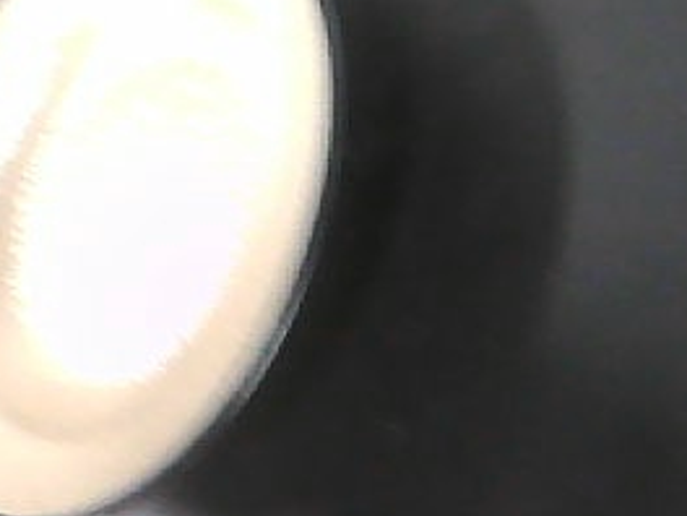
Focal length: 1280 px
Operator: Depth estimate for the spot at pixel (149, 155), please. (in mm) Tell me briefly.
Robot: Somewhere near 427 mm.
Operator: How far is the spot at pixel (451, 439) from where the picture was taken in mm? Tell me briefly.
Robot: 350 mm or so.
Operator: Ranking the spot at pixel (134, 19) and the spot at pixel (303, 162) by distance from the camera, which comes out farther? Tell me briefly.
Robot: My answer is the spot at pixel (134, 19).
